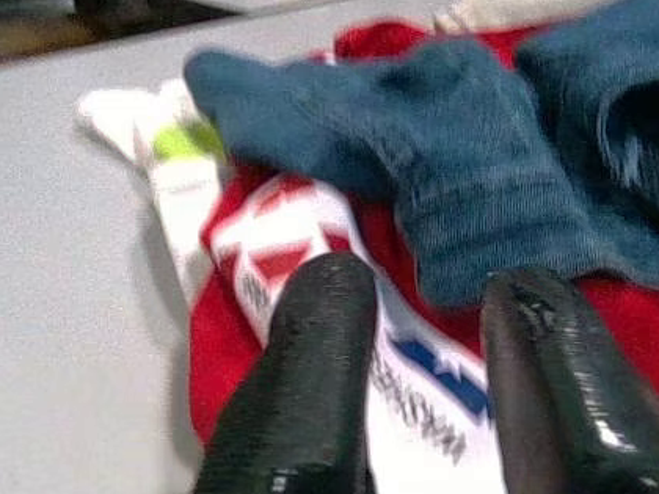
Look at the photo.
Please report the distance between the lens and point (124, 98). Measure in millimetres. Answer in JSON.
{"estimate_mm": 452}
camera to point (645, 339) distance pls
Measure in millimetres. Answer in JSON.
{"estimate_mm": 171}
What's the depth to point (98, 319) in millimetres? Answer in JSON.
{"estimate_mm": 279}
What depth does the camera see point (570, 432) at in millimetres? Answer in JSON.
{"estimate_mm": 61}
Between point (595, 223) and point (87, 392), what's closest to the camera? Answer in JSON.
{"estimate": "point (595, 223)"}
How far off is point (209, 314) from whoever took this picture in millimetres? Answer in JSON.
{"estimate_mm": 222}
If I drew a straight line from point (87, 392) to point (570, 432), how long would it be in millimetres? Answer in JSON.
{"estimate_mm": 218}
